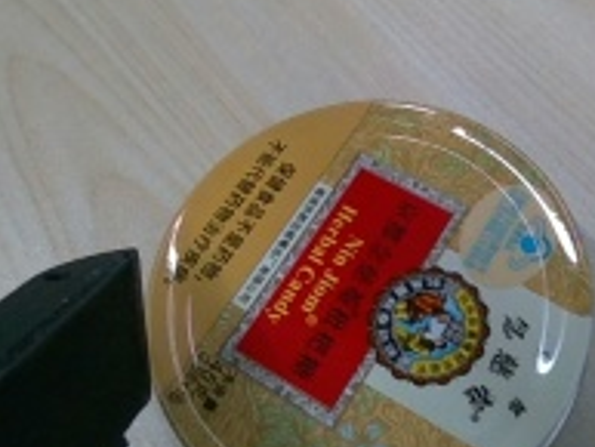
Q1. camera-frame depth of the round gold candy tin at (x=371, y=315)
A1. 10.3 cm

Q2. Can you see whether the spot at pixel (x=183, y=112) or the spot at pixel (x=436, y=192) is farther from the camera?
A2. The spot at pixel (x=183, y=112)

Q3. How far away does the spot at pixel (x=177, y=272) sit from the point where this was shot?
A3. 11.2 cm

